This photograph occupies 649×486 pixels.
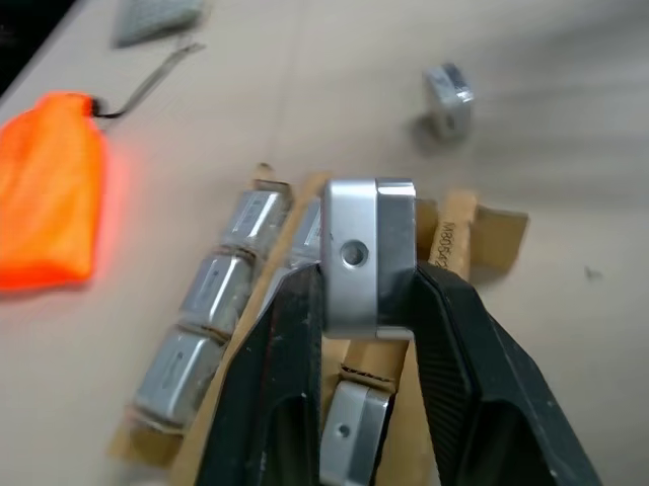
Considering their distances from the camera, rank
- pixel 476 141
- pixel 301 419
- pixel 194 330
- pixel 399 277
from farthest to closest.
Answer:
1. pixel 476 141
2. pixel 194 330
3. pixel 399 277
4. pixel 301 419

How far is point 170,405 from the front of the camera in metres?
0.177

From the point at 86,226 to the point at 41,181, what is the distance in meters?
0.056

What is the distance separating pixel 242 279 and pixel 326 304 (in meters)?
0.123

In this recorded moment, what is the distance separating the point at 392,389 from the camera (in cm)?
16.8

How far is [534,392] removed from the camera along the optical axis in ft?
0.200

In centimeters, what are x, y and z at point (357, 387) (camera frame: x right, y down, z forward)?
(1.3, 6.0, 16.7)

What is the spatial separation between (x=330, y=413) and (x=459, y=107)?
20.9 cm

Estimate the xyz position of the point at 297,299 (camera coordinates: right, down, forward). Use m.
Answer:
(-0.006, 0.011, 0.080)

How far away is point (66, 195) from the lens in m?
0.291

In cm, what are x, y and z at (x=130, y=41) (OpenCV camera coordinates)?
(-23.9, -24.9, 47.9)

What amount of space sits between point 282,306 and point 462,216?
0.150 m

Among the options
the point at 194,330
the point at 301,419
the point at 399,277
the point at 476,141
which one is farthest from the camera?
the point at 476,141

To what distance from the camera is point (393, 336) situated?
0.095 meters

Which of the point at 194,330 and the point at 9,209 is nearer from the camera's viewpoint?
the point at 194,330

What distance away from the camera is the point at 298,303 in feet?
0.258

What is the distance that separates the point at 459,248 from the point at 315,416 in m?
0.150

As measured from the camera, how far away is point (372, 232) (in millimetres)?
94

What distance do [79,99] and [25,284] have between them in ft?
0.541

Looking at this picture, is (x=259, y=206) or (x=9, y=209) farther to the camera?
(x=9, y=209)

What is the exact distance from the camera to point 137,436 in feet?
0.614

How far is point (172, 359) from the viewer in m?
0.188

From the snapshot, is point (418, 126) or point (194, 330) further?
point (418, 126)
